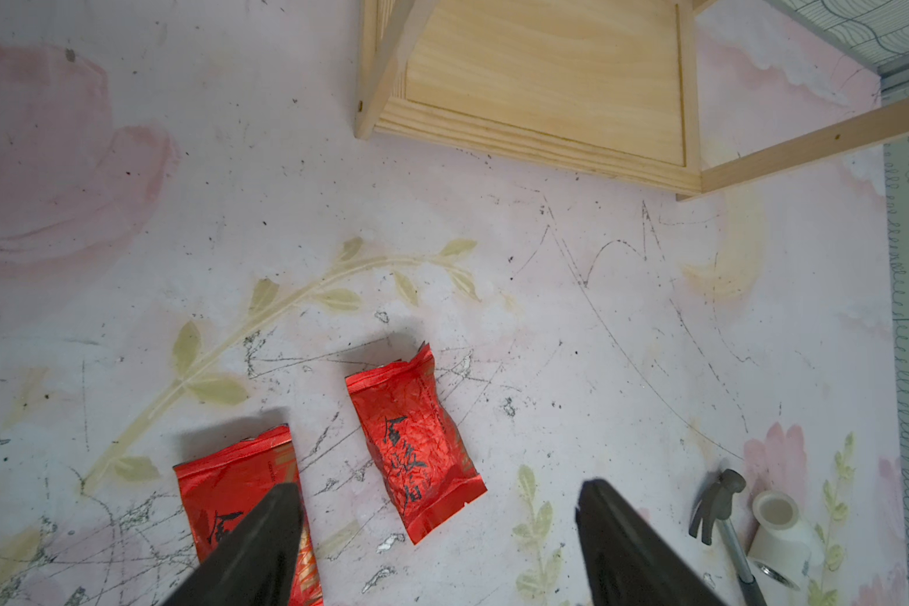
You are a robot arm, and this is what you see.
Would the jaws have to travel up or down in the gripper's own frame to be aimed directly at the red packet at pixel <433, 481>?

down

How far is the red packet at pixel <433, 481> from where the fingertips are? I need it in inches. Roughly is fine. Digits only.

6

